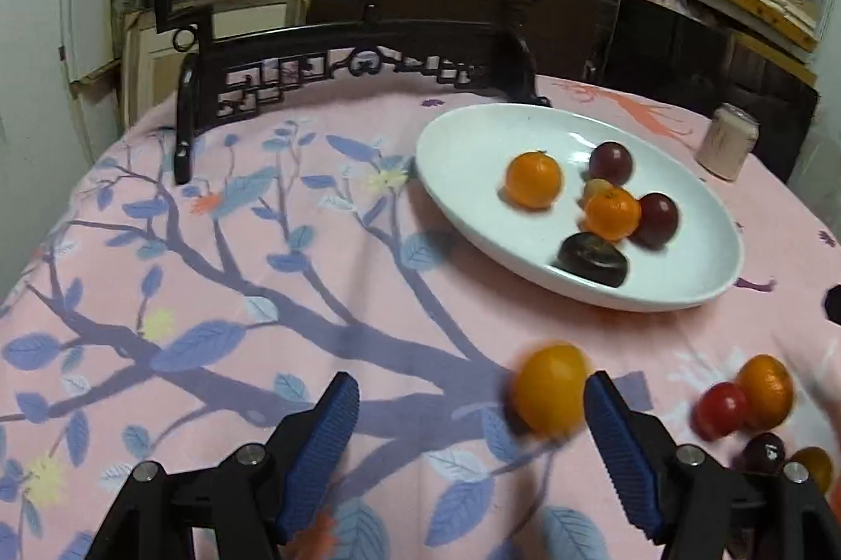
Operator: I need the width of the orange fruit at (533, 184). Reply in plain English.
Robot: Just about 3.9 centimeters.
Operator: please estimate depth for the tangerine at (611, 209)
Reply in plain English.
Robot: 24.5 centimeters, roughly.
